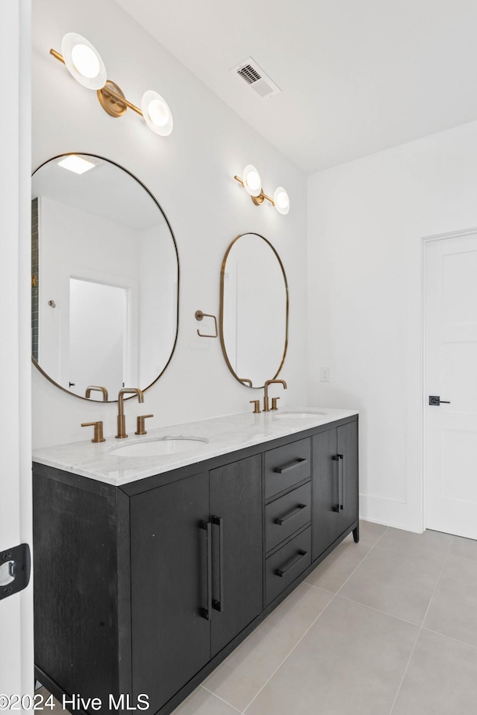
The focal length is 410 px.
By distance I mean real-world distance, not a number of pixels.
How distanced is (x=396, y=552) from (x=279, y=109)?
2.74 meters

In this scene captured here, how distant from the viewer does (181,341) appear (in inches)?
79.7

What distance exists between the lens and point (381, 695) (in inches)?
54.2

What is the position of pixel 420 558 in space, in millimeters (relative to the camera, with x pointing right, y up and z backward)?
(1056, -1167, -2331)

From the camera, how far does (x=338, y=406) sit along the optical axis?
3.04m

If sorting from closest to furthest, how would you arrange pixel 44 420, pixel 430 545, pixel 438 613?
pixel 44 420, pixel 438 613, pixel 430 545

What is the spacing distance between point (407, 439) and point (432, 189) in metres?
1.67

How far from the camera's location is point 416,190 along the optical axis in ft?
8.98

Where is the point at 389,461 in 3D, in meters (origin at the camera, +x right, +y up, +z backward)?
(1.05, -0.73, -2.81)

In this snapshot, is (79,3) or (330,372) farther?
(330,372)

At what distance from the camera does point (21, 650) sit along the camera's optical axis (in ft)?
1.86

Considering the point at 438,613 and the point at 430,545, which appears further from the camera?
the point at 430,545

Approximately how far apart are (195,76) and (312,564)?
2592mm

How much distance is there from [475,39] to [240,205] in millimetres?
1371

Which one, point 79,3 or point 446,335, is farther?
point 446,335

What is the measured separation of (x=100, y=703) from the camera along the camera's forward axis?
1136 millimetres

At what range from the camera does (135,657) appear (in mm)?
1113

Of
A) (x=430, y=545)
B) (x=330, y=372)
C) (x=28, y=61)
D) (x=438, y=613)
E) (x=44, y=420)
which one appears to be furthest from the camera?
(x=330, y=372)

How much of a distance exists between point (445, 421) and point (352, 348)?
0.79 m

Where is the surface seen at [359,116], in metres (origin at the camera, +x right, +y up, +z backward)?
(0.75, 1.49, -2.51)

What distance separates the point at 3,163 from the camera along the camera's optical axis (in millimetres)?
554

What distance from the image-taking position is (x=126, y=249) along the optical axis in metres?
1.76

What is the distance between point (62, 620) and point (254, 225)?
88.1 inches
